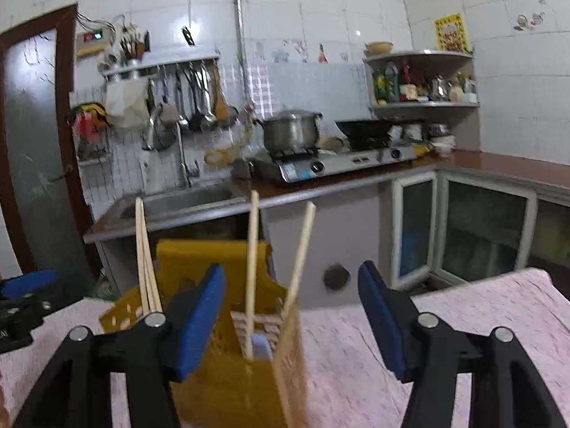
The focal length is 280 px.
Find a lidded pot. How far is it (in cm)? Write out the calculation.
Position in the image: (291, 132)
Endpoints: (263, 133), (318, 129)
Size in pixels = √((318 - 263)² + (133 - 129)²) = 55 px
Physical size ≈ 23.3 cm
Depth = focal length · physical size / size in pixels = 280 · 23.3 / 55 = 118.6 cm
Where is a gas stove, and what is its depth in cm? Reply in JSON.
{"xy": [333, 163], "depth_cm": 107.3}
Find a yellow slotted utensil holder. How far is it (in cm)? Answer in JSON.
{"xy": [239, 384], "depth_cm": 14.2}
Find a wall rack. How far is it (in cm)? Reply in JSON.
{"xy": [162, 59], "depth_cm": 110.6}
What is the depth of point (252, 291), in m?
0.19
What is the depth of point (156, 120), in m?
1.01
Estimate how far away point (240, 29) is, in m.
1.29
